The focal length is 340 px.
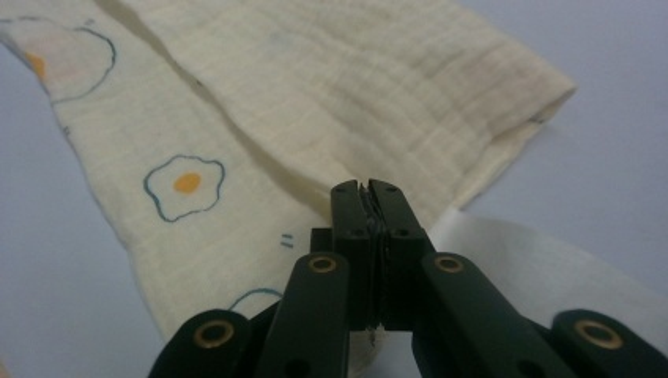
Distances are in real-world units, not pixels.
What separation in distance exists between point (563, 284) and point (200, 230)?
0.367 feet

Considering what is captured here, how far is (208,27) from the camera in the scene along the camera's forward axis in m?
0.17

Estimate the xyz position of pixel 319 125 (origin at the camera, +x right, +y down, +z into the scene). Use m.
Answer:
(-0.006, -0.025, 0.135)

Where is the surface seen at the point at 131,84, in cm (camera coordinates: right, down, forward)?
(-9.0, -4.6, 15.2)

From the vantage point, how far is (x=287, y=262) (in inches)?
3.86

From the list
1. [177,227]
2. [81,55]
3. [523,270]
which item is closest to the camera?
[523,270]

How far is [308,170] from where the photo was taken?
108 mm

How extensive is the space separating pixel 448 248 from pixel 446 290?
0.04 meters

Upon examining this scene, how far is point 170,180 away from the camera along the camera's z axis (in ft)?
0.42

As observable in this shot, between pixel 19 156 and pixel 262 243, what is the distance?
0.11 m

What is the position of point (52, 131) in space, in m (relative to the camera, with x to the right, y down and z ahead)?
(-0.117, -0.024, 0.141)

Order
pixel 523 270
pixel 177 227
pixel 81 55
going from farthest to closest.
1. pixel 81 55
2. pixel 177 227
3. pixel 523 270

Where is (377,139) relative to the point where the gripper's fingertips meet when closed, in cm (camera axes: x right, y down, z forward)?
(0.7, -2.4, 1.0)

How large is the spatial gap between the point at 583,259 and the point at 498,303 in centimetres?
5.6

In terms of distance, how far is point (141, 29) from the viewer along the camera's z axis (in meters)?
0.17

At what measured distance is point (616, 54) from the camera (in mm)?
170

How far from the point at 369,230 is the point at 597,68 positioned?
16.3 centimetres

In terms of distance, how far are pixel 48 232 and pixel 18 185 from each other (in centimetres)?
2.6

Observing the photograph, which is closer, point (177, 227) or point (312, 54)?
point (177, 227)

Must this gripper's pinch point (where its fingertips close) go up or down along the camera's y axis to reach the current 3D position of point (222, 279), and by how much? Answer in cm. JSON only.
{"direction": "down", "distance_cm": 2.3}

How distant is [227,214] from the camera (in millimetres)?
124

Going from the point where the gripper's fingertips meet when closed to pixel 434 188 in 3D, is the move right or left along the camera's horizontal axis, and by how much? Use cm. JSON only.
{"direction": "right", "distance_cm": 2.2}

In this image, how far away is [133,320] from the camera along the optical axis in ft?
0.36

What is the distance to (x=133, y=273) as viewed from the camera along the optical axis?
115 millimetres

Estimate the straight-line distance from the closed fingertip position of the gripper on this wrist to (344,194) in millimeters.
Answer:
22

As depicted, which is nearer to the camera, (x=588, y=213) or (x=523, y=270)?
(x=523, y=270)

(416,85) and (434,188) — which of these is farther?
(416,85)
